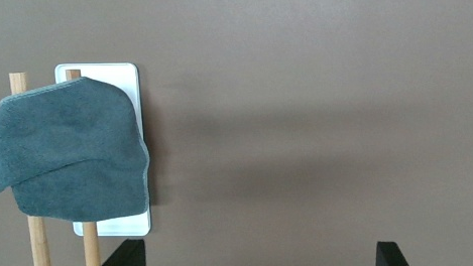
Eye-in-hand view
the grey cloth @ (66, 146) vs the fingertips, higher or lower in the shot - higher
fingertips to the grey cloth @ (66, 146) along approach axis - 22.0 cm
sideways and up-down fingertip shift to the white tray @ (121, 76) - 20.5 cm to the left and 6.4 cm up
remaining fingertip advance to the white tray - 34.7 cm
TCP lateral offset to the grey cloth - 20.9 cm to the left
